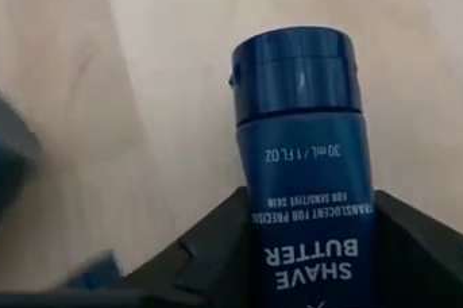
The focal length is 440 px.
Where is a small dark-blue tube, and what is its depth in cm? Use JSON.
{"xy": [294, 154], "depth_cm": 8.6}
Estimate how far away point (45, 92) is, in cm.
12.3
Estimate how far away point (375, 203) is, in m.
0.09
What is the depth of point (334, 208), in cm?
8.5
